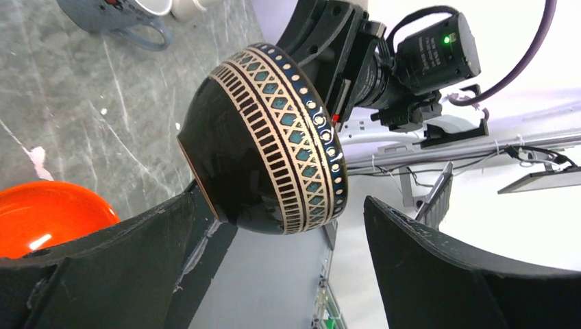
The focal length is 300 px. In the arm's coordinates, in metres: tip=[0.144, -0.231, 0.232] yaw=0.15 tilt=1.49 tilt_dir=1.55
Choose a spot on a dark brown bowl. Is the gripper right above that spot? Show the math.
Dark brown bowl: pixel (257, 137)
Spot straight below the gripper: (277, 201)
Error right in the image ≈ -0.036 m
Error up in the image ≈ 0.014 m
Image right, in the arm's axes = (cos(yaw), sin(yaw)) = (cos(0.15), sin(0.15)) = (0.989, 0.149)
Image up, in the arm's axes = (-sin(yaw), cos(yaw)) = (-0.149, 0.989)
Move = error right × image right + error up × image up = -0.036 × (0.989, 0.149) + 0.014 × (-0.149, 0.989) = (-0.038, 0.008) m
New position = tip + move = (0.144, -0.231) + (-0.038, 0.008) = (0.106, -0.223) m
Length of the move = √((-0.038)² + 0.008²) = 0.039 m
Lined up (within 0.02 m)? 0.039 ≥ 0.02, so no
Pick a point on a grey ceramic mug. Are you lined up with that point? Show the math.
Grey ceramic mug: pixel (99, 15)
Spot straight below the gripper: (277, 201)
Error right in the image ≈ -0.042 m
Error up in the image ≈ 0.197 m
Image right, in the arm's axes = (cos(yaw), sin(yaw)) = (cos(0.15), sin(0.15)) = (0.989, 0.149)
Image up, in the arm's axes = (-sin(yaw), cos(yaw)) = (-0.149, 0.989)
Move = error right × image right + error up × image up = -0.042 × (0.989, 0.149) + 0.197 × (-0.149, 0.989) = (-0.071, 0.189) m
New position = tip + move = (0.144, -0.231) + (-0.071, 0.189) = (0.073, -0.042) m
Length of the move = √((-0.071)² + 0.189²) = 0.202 m
Lined up (within 0.02 m)? 0.202 ≥ 0.02, so no
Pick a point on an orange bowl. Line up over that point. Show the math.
Orange bowl: pixel (53, 212)
Spot straight below the gripper: (277, 201)
Error right in the image ≈ -0.009 m
Error up in the image ≈ 0.015 m, after correcting for the viewing angle (in raw pixels, the point is below the landing spot)
Image right, in the arm's axes = (cos(yaw), sin(yaw)) = (cos(0.15), sin(0.15)) = (0.989, 0.149)
Image up, in the arm's axes = (-sin(yaw), cos(yaw)) = (-0.149, 0.989)
Move = error right × image right + error up × image up = -0.009 × (0.989, 0.149) + 0.015 × (-0.149, 0.989) = (-0.011, 0.013) m
New position = tip + move = (0.144, -0.231) + (-0.011, 0.013) = (0.133, -0.218) m
Length of the move = √((-0.011)² + 0.013²) = 0.017 m
Lined up to begin with (within 0.02 m)? 0.017 < 0.02, so yes
